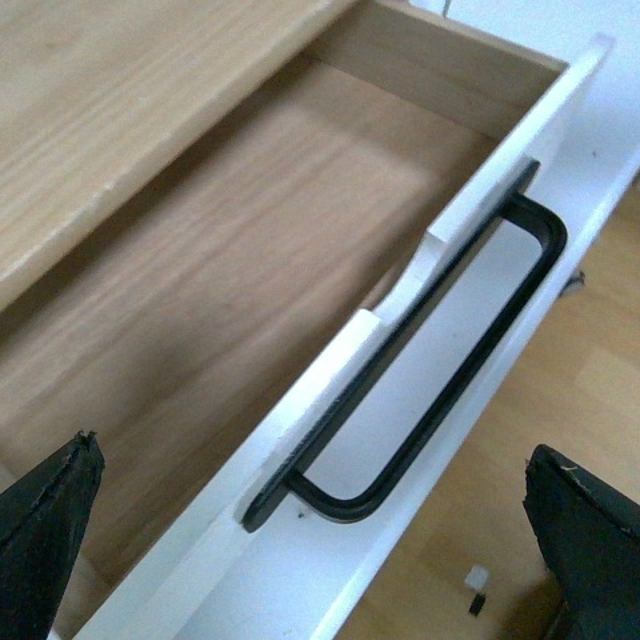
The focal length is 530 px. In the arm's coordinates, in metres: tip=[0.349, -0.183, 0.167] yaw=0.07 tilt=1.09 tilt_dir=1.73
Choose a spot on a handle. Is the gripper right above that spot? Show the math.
Handle: at (518, 210)
Going straight down, the gripper lands at: (334, 587)
Error right in the picture ≈ 0.099 m
Error up in the picture ≈ 0.143 m
Picture right, in the arm's axes = (cos(yaw), sin(yaw)) = (cos(0.07), sin(0.07)) = (0.998, 0.070)
Picture up, in the arm's axes = (-sin(yaw), cos(yaw)) = (-0.070, 0.998)
Move = error right × picture right + error up × picture up = 0.099 × (0.998, 0.070) + 0.143 × (-0.070, 0.998) = (0.089, 0.150) m
Target = tip + move = (0.349, -0.183) + (0.089, 0.150) = (0.438, -0.033) m
Distance to move = √(0.089² + 0.150²) = 0.174 m
Lined up (within 0.02 m)? 0.174 ≥ 0.02, so no
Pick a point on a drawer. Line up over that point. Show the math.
Drawer: at (334, 194)
Going straight down, the gripper lands at: (334, 587)
Error right in the picture ≈ 0.016 m
Error up in the picture ≈ 0.202 m
Picture right, in the arm's axes = (cos(yaw), sin(yaw)) = (cos(0.07), sin(0.07)) = (0.998, 0.070)
Picture up, in the arm's axes = (-sin(yaw), cos(yaw)) = (-0.070, 0.998)
Move = error right × picture right + error up × picture up = 0.016 × (0.998, 0.070) + 0.202 × (-0.070, 0.998) = (0.002, 0.203) m
Target = tip + move = (0.349, -0.183) + (0.002, 0.203) = (0.351, 0.020) m
Distance to move = √(0.002² + 0.203²) = 0.203 m
Lined up already (within 0.02 m)? 0.203 ≥ 0.02, so no
